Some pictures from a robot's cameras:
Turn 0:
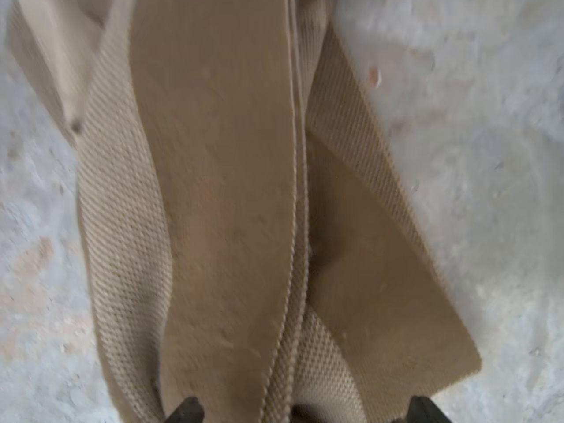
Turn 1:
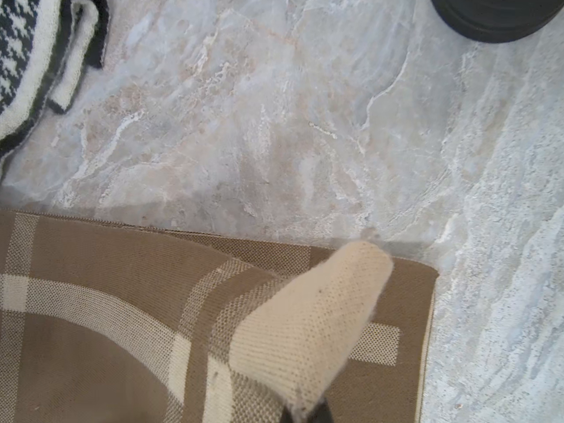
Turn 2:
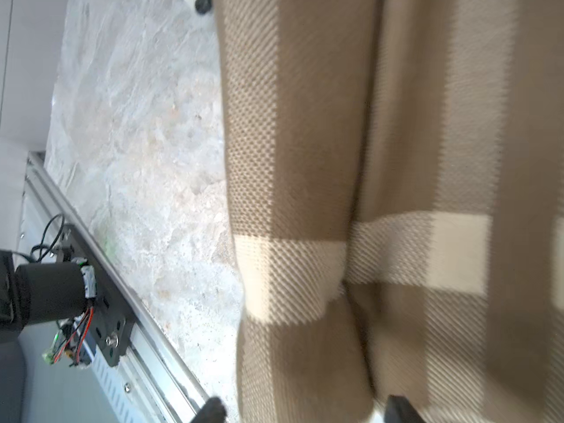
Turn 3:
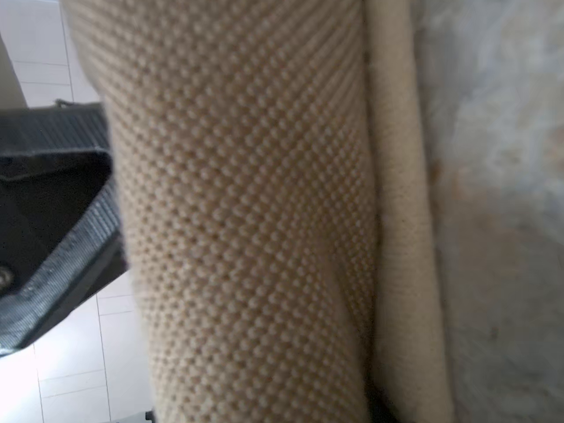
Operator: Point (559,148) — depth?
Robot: 0.041 m.
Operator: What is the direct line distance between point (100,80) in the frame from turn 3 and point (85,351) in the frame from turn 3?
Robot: 0.864 m.
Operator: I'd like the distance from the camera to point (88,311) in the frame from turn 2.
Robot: 0.362 m.
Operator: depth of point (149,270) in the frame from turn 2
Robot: 0.316 m.
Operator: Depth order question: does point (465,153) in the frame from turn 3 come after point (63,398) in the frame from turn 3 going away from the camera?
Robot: Nope.
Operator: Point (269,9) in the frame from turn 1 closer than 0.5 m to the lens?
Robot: Yep.
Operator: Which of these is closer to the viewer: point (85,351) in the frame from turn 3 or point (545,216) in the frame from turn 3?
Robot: Point (545,216) in the frame from turn 3.
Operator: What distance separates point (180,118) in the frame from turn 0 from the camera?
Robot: 0.137 m.
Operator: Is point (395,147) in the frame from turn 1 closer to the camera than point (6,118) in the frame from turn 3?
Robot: Nope.
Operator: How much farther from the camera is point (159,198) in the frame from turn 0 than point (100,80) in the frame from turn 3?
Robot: 0.086 m.
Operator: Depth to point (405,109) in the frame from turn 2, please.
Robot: 0.133 m.
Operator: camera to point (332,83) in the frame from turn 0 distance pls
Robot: 0.154 m.
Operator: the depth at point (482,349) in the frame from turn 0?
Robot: 0.139 m.
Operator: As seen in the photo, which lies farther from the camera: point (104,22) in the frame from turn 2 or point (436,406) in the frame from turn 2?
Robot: Point (104,22) in the frame from turn 2.
